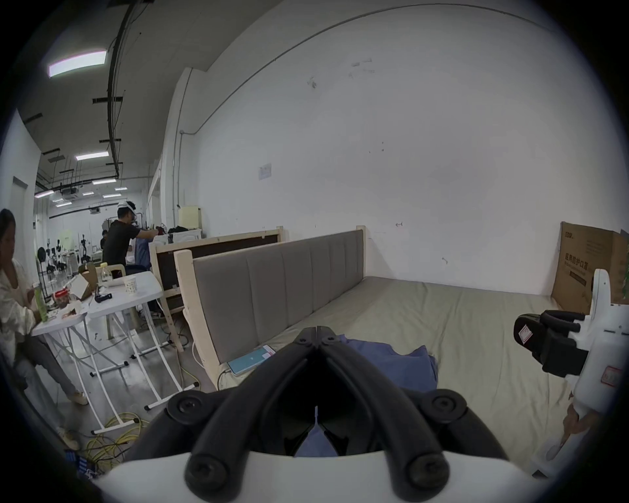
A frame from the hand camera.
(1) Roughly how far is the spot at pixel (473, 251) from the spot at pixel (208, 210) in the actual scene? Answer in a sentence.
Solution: The distance separating the spot at pixel (473, 251) and the spot at pixel (208, 210) is roughly 3.57 m.
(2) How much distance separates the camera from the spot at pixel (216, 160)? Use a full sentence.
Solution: The camera's distance to the spot at pixel (216, 160) comes out to 2.53 m.
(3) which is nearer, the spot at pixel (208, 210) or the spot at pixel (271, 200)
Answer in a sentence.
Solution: Of the spot at pixel (208, 210) and the spot at pixel (271, 200), the lower depth value goes to the spot at pixel (271, 200).
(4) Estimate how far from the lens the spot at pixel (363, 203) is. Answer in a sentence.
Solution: The picture puts the spot at pixel (363, 203) at a depth of 1.32 m.
